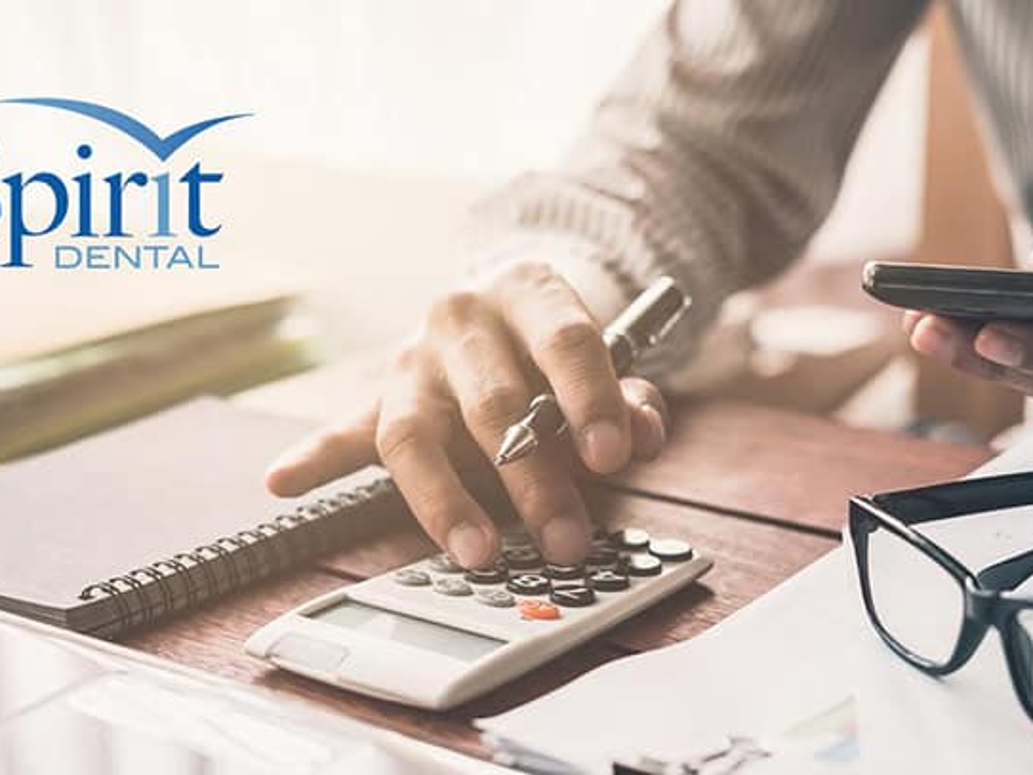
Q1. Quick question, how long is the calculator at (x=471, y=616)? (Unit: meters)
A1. I'd put the calculator at (x=471, y=616) at 0.146 m.

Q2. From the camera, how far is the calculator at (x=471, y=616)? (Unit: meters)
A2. The calculator at (x=471, y=616) sits about 0.766 m away.

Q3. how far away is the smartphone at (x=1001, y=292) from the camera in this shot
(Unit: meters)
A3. The camera is 0.814 m from the smartphone at (x=1001, y=292).

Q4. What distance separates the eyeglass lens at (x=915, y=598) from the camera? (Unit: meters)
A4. Approximately 0.779 m.

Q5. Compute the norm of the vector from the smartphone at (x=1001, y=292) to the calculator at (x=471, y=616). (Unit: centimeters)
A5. Around 20.9 cm, point to point.

